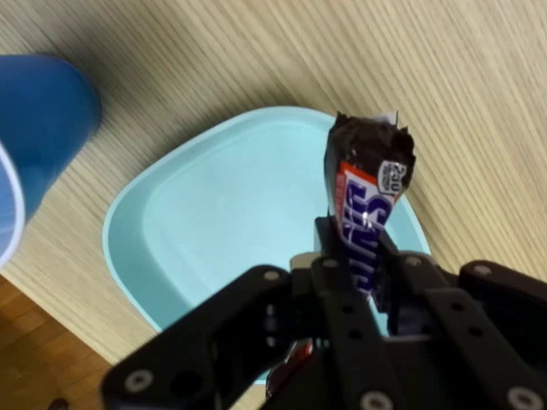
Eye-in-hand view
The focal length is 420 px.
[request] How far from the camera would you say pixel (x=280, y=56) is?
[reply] 0.235 m
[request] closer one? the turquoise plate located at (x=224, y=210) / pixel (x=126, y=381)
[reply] pixel (x=126, y=381)
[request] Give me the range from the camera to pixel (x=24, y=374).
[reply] 1.365 m
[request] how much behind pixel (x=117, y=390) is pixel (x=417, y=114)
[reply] 0.165 m
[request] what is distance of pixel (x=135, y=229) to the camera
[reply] 0.281 m
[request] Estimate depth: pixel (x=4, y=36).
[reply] 0.236 m
